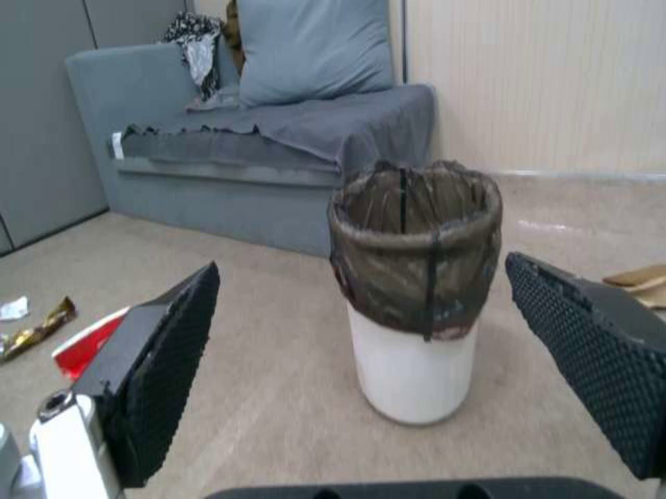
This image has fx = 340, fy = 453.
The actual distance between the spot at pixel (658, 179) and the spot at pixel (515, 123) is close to 46.8 cm.
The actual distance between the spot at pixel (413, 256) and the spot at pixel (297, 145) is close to 51.7 cm.
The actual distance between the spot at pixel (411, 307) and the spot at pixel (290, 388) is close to 25.4 cm.
